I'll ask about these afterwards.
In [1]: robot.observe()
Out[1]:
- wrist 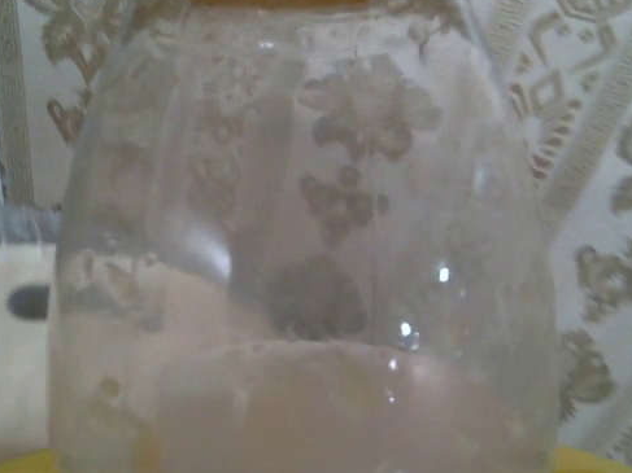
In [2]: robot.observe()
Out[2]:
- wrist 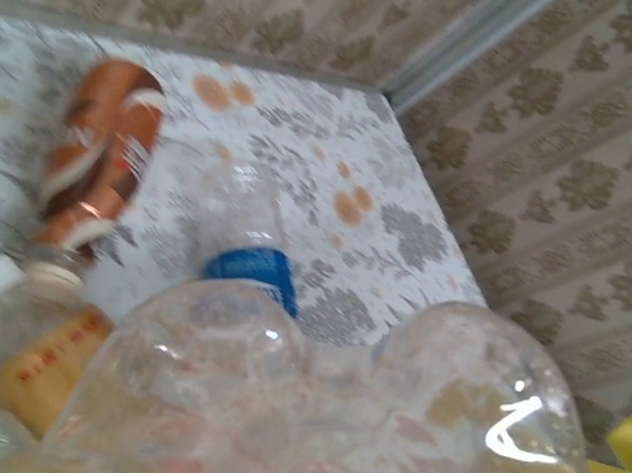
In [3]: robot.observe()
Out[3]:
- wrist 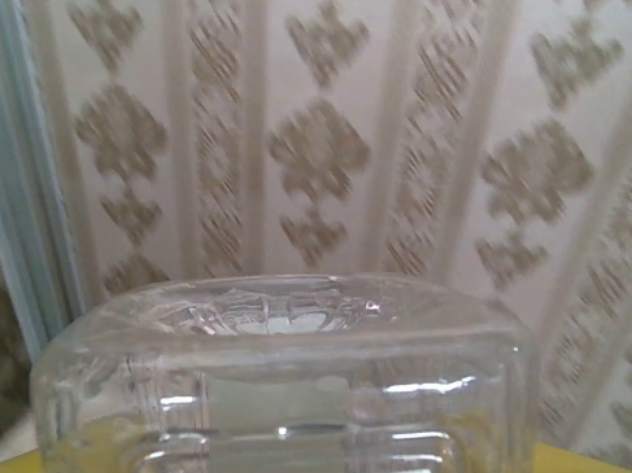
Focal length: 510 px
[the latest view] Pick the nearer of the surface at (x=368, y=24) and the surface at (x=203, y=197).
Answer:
The surface at (x=368, y=24) is closer.
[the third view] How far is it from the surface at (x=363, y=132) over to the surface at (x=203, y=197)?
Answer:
Just about 13 centimeters.
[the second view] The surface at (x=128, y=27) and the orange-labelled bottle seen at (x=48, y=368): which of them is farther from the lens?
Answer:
Probably the surface at (x=128, y=27).
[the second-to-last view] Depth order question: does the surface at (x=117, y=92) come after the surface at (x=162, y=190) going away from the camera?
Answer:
No.
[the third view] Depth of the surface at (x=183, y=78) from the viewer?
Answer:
Depth: 33 centimeters.
